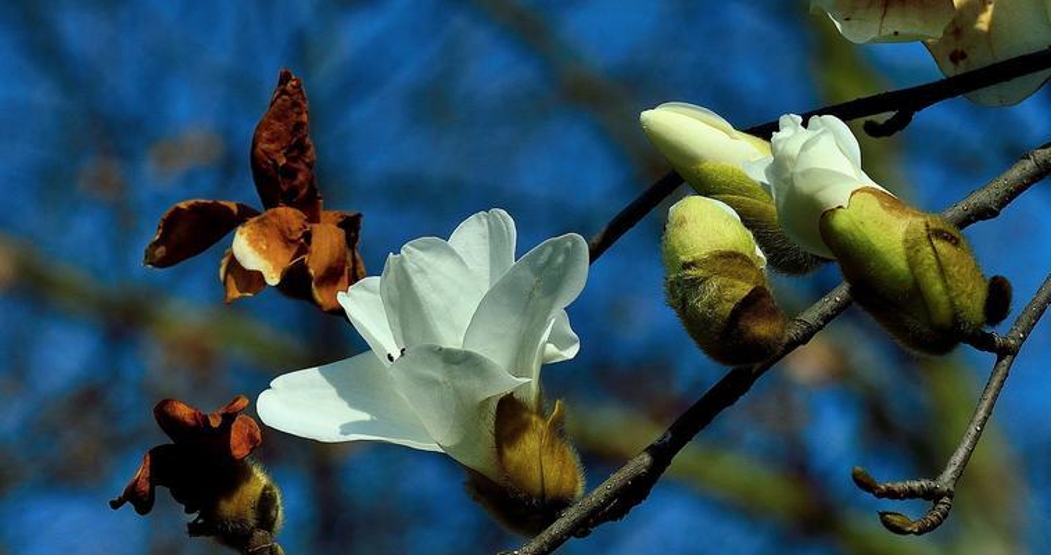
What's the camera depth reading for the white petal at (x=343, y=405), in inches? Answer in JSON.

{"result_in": 16.8}

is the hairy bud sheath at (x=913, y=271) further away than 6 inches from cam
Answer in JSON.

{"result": true}

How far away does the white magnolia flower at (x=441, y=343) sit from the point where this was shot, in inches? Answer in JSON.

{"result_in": 16.8}

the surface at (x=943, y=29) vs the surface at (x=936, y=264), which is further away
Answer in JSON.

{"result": "surface at (x=943, y=29)"}

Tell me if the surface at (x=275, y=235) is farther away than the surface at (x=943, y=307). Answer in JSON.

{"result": true}

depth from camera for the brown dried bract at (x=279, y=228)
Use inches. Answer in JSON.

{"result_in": 18.4}

